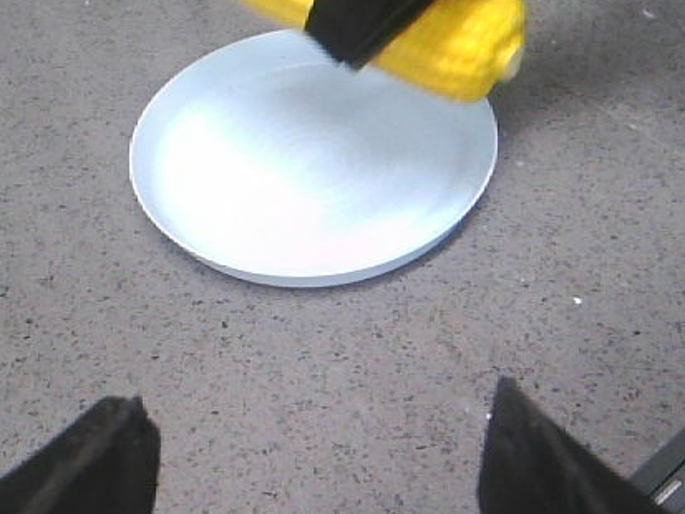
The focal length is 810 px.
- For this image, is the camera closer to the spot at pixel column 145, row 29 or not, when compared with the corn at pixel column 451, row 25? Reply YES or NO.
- NO
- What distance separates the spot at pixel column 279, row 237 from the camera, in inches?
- Looks like 15.0 in.
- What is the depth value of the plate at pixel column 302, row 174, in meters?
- Its depth is about 0.410 m.
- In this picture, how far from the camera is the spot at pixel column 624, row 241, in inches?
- It's roughly 14.7 in from the lens.
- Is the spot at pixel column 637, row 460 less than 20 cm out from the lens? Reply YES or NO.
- NO
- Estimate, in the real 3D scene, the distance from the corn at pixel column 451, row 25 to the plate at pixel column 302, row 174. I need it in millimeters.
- They're about 127 mm apart.
